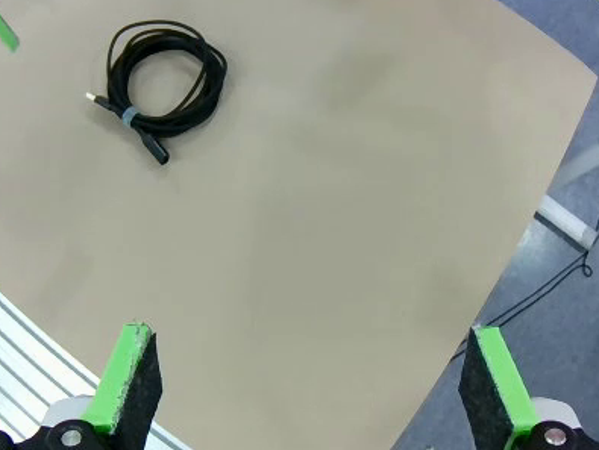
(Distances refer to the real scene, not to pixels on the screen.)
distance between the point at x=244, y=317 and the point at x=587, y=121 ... 146.9 centimeters.
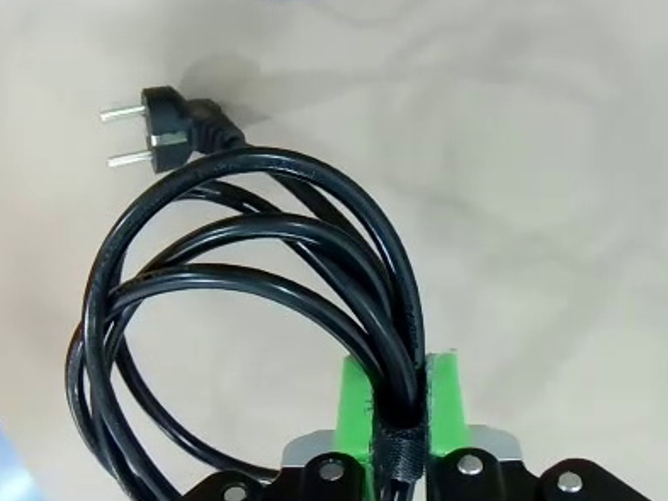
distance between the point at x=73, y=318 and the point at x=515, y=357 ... 23.3 centimeters.
